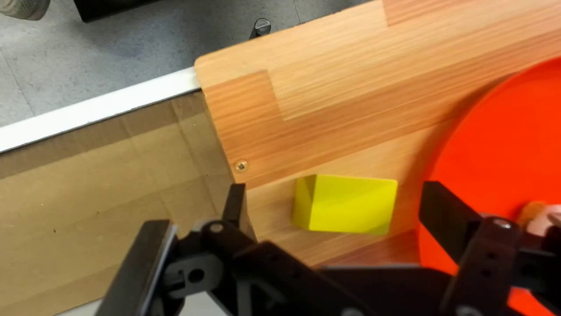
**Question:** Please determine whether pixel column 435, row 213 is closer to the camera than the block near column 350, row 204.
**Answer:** yes

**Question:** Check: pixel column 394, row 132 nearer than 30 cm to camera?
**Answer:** yes

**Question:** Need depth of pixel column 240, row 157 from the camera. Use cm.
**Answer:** 18.5 cm

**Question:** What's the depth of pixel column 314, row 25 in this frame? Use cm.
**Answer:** 17.5 cm

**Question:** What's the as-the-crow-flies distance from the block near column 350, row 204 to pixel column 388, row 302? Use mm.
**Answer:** 95 mm

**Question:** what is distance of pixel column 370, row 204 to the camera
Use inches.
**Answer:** 7.0 in

